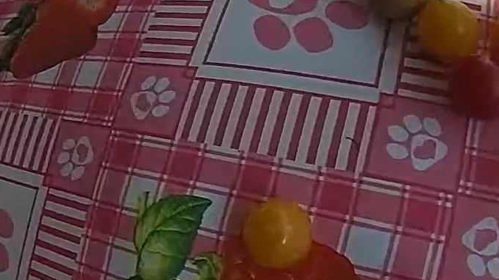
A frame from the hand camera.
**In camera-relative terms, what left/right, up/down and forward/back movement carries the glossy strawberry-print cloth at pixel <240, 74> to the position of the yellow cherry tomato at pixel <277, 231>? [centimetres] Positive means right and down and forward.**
1.6, 5.5, -3.1

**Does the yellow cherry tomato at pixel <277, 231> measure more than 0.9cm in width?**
yep

